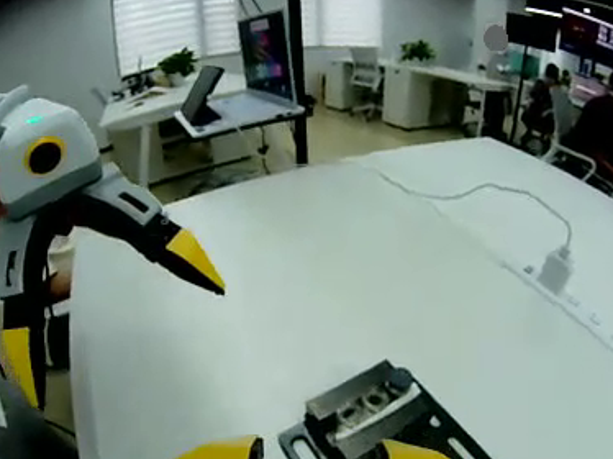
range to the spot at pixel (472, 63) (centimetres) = 557
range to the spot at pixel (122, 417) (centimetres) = 26
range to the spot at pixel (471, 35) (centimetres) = 539
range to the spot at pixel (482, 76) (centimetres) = 363
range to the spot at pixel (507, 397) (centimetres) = 27
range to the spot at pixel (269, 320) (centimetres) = 37
